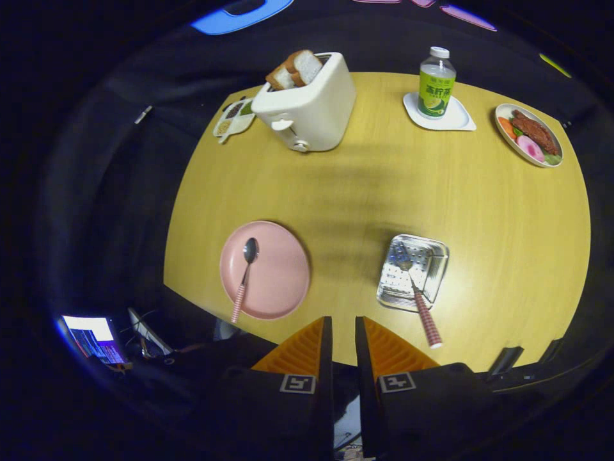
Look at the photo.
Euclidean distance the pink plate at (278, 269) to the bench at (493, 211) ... 40.8 centimeters
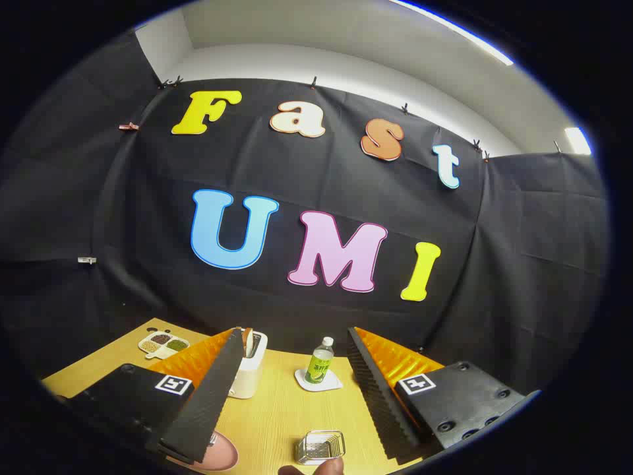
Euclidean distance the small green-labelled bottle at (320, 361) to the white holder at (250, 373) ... 22.0 centimeters
